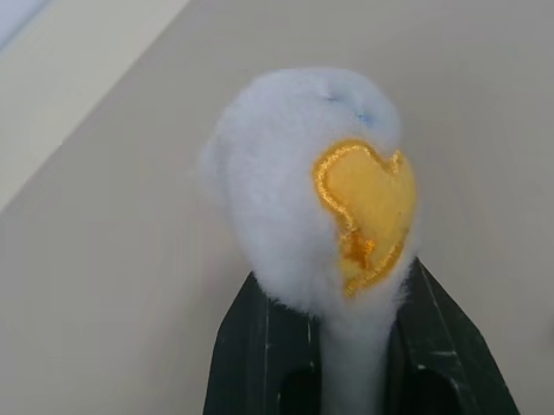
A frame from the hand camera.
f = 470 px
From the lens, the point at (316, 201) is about 7 cm away.
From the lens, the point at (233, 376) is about 6 cm away.
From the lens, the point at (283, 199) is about 7 cm away.
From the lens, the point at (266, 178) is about 7 cm away.
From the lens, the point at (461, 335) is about 6 cm away.
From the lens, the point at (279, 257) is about 7 cm away.
